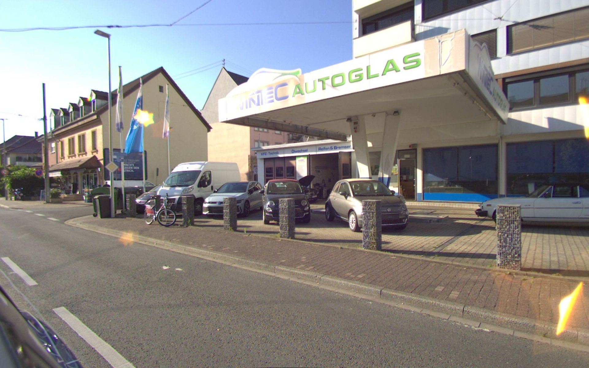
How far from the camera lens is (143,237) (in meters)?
8.99

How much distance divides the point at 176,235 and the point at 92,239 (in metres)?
2.70

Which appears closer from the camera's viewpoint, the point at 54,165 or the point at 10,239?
the point at 10,239

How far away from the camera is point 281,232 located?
28.9 feet

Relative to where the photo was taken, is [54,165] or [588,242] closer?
[588,242]

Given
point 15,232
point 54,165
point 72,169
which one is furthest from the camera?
point 54,165

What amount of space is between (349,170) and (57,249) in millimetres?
15897

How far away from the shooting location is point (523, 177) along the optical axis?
1367cm

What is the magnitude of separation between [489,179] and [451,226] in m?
7.05

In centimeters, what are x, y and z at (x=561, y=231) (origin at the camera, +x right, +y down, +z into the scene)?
(695, 122, 783)

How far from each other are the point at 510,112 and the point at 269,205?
11394mm

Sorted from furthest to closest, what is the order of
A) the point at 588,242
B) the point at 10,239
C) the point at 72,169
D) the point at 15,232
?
the point at 72,169 > the point at 15,232 > the point at 10,239 > the point at 588,242

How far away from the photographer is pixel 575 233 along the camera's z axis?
769cm

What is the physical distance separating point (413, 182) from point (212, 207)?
1359cm

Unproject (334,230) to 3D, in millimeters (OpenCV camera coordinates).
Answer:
(1317, 1378, 9088)

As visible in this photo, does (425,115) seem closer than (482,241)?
No

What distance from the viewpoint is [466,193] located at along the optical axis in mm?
15098

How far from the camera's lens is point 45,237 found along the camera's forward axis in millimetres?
9743

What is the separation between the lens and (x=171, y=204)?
1101 centimetres

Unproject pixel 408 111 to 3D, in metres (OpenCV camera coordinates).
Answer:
(4.57, -2.68, 11.80)

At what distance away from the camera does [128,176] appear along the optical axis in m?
29.0

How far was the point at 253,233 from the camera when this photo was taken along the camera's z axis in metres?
9.02

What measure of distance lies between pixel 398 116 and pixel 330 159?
45.2 feet
